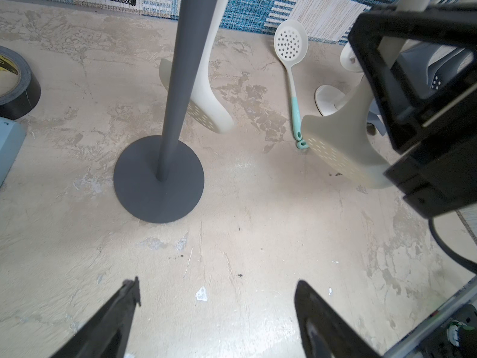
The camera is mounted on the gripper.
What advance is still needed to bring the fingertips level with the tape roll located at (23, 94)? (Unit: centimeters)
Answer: 22.7 centimeters or so.
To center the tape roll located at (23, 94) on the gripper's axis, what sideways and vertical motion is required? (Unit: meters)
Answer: The in-plane displacement from the gripper axis to the tape roll located at (23, 94) amounts to 0.261 meters to the left and 0.056 meters up.
